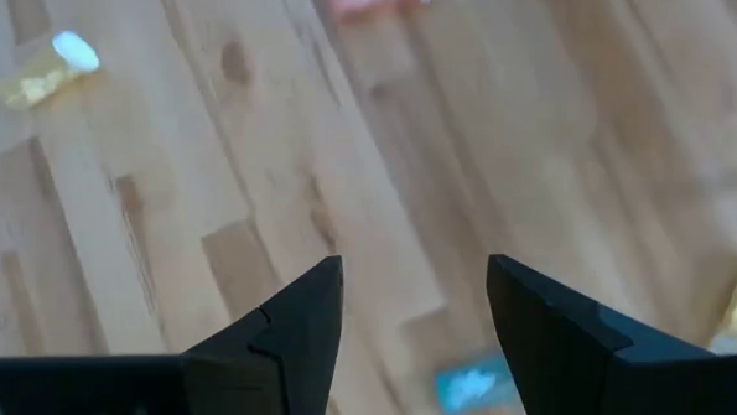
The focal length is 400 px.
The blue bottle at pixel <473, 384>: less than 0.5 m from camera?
yes
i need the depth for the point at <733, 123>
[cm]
22.4 cm
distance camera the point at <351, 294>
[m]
0.252 m
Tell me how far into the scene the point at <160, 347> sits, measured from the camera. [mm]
270 mm
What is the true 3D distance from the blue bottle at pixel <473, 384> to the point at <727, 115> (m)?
0.216 m
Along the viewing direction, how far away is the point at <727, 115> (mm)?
225 mm
